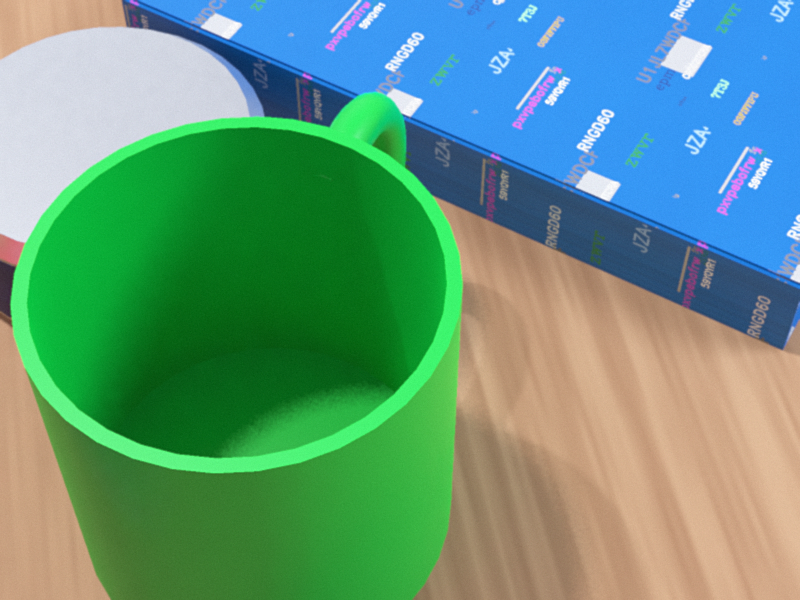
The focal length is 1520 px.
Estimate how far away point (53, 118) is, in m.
0.386
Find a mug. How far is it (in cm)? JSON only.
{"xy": [250, 354], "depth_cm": 38.0}
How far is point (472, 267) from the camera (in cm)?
40.2
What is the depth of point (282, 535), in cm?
28.7
